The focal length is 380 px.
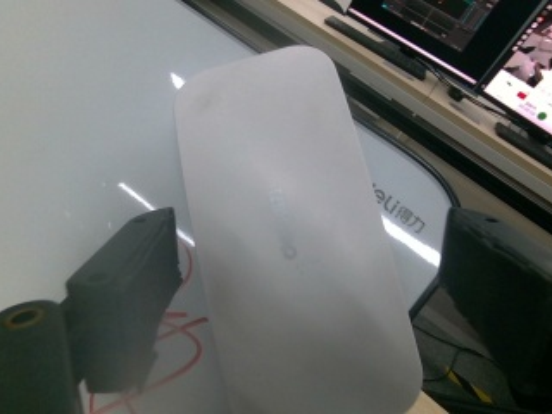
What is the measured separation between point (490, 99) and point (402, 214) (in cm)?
155.5

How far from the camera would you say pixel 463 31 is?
55.10 inches

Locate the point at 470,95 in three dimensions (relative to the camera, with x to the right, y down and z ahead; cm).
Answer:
(75.4, -43.3, 145.0)

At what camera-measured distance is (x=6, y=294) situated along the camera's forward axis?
0.161 m

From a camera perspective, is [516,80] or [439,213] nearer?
[439,213]

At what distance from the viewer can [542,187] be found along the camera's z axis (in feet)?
3.748

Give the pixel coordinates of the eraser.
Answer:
[290,240]

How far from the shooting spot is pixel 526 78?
4.432 feet

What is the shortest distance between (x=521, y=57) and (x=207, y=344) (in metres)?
1.609

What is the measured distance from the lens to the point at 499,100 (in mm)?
1421

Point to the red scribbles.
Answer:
(192,347)

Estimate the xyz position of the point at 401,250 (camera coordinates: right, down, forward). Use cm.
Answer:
(5.0, 1.7, 14.9)

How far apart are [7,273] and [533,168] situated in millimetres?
1405

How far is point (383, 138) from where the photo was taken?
156mm

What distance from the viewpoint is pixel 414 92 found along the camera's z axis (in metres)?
1.272

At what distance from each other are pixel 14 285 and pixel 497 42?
1640 mm

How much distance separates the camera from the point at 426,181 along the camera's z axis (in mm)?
151

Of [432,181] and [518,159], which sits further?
[518,159]
